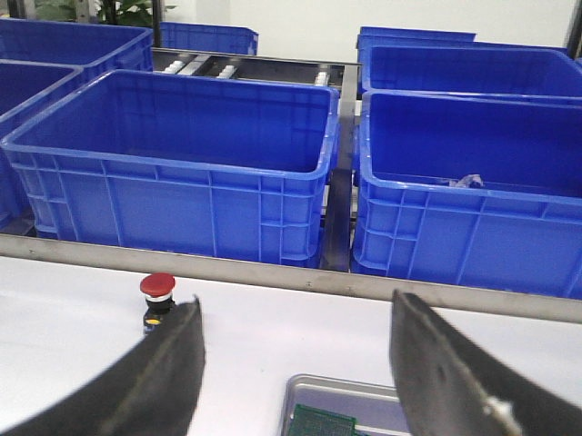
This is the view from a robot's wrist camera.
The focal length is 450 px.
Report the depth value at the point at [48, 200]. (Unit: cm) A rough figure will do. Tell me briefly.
The camera is separated from the point at [48, 200] by 61 centimetres.
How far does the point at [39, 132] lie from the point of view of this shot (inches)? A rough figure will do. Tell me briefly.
The distance between the lens and the point at [39, 132] is 25 inches.
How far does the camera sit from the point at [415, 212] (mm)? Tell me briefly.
The distance between the lens and the point at [415, 212] is 535 millimetres.
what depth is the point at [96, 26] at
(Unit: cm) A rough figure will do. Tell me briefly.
From the viewpoint of this photo, the point at [96, 26] is 111 centimetres away.
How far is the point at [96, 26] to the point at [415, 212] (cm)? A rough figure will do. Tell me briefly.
The distance from the point at [96, 26] to the point at [415, 212] is 96 centimetres.
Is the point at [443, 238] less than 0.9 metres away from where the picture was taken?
Yes
